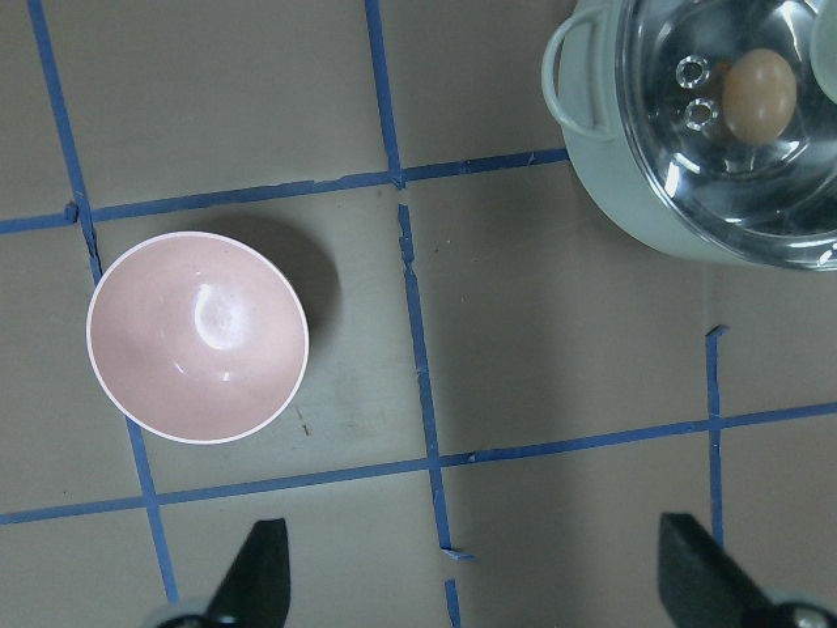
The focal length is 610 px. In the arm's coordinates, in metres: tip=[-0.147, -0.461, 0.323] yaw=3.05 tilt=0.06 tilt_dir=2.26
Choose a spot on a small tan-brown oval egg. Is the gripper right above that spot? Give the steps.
Small tan-brown oval egg: at (760, 84)
Where the gripper would land: (423, 325)
Error right in the image ≈ 0.215 m
Error up in the image ≈ 0.163 m
Image right, in the arm's axes = (cos(yaw), sin(yaw)) = (cos(3.05), sin(3.05)) = (-0.996, 0.091)
Image up, in the arm's axes = (-sin(yaw), cos(yaw)) = (-0.091, -0.996)
Move = error right * image right + error up * image up = 0.215 * (-0.996, 0.091) + 0.163 * (-0.091, -0.996) = (-0.229, -0.143) m
Target = tip + move = (-0.147, -0.461) + (-0.229, -0.143) = (-0.376, -0.604) m
Length of the move = sqrt((-0.229)^2 + (-0.143)^2) = 0.270 m
Lined up (within 0.02 m)? 0.270 >= 0.02, so no
